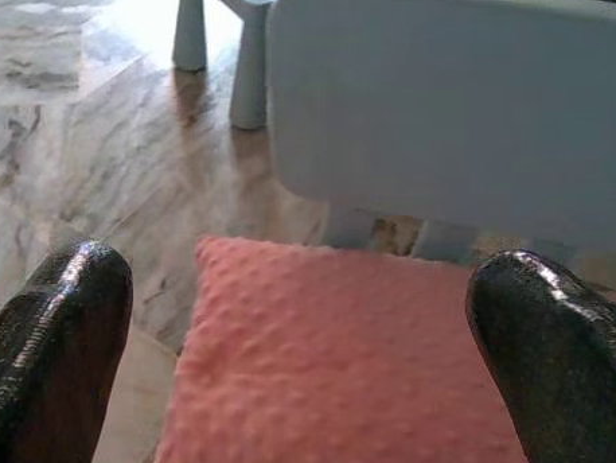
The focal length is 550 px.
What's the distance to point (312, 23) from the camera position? Around 37.6 centimeters.
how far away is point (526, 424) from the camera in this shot The depth is 8.7 centimeters.
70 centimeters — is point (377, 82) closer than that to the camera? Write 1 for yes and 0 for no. 1
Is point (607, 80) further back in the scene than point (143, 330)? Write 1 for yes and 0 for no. 0
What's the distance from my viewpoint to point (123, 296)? Roughly 9.4 centimeters from the viewpoint.
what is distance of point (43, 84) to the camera 124.9 centimeters or so.
